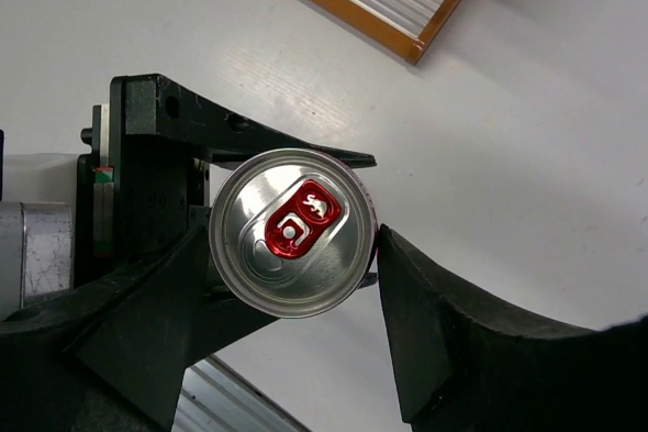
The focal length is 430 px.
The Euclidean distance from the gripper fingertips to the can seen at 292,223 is 13 millimeters.
